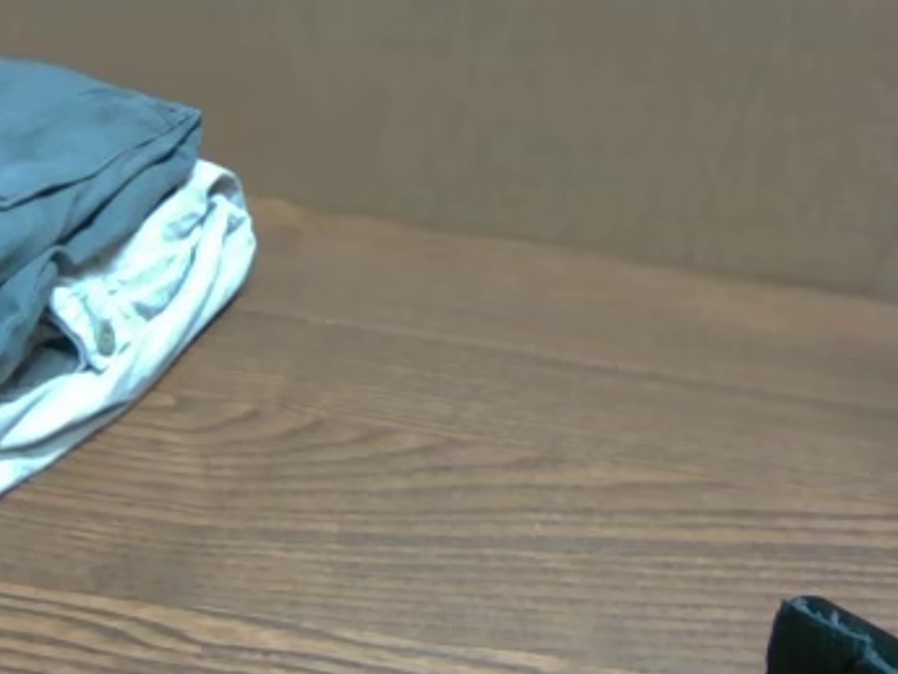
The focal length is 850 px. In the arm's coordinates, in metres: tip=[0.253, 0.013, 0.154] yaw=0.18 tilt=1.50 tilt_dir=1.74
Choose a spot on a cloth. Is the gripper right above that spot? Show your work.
Cloth: pixel (134, 304)
Where the gripper would land: below the picture
Offset right in the picture ≈ -0.094 m
Offset up in the picture ≈ 0.289 m
Picture right, in the arm's axes = (cos(yaw), sin(yaw)) = (cos(0.18), sin(0.18)) = (0.984, 0.179)
Picture up, in the arm's axes = (-sin(yaw), cos(yaw)) = (-0.179, 0.984)
Move = offset right · picture right + offset up · picture up = -0.094 · (0.984, 0.179) + 0.289 · (-0.179, 0.984) = (-0.144, 0.268) m
Goal = tip + move = (0.253, 0.013) + (-0.144, 0.268) = (0.109, 0.281) m
Length of the move = √((-0.144)² + 0.268²) = 0.304 m
Lined up (within 0.02 m)? 0.304 ≥ 0.02, so no
